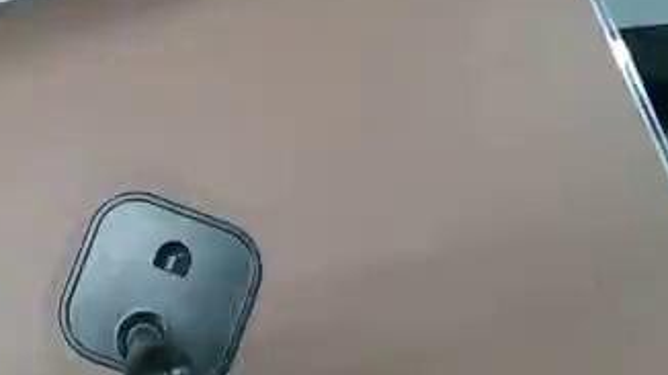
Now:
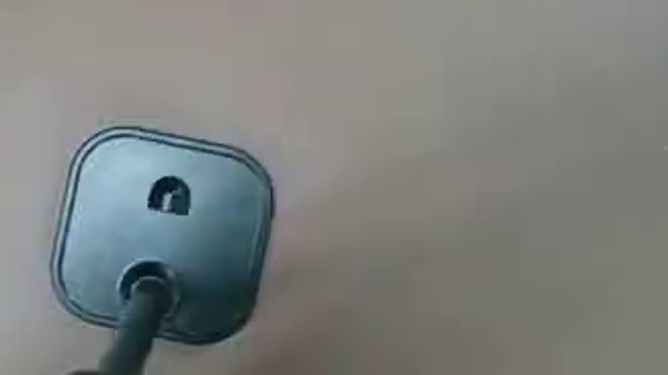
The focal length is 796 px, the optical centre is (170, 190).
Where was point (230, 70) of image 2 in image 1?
[239, 160]
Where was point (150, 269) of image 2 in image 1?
[147, 318]
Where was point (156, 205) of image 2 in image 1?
[161, 265]
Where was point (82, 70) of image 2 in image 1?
[113, 139]
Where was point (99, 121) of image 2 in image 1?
[121, 185]
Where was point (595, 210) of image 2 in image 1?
[528, 326]
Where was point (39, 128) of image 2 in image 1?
[68, 182]
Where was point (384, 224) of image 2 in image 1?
[350, 311]
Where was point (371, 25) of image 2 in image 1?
[361, 142]
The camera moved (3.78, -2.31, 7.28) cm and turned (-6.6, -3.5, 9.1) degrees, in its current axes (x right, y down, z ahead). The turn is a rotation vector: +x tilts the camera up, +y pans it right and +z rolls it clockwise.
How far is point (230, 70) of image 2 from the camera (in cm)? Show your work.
Same point in image 1: (239, 160)
Lens distortion: small
With the camera's turn undone = (239, 160) rotated by (6.6, 3.5, -9.1) degrees = (276, 52)
Disparity in x = 276 − 230 = 46 px
Pixels from centre = 276 − 170 = 106 px
Depth = (focal length × move right − pixels from centre × move ahead) ÷ disparity = (796 × 3.78 − 106 × 7.28) ÷ 46 = (3008.88 − 771.68) ÷ 46 = 2237.2 ÷ 46 = 48.6 cm
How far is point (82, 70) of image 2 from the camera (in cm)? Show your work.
Same point in image 1: (113, 139)
Lens distortion: small
With the camera's turn undone = (113, 139) rotated by (6.6, 3.5, -9.1) degrees = (146, 52)
Disparity in x = 146 − 82 = 64 px
Pixels from centre = 146 − 170 = -24 px
Depth = (focal length × move right − pixels from centre × move ahead) ÷ disparity = (796 × 3.78 − (-24) × 7.28) ÷ 64 = (3008.88 − (-174.72)) ÷ 64 = 3183.6 ÷ 64 = 49.7 cm
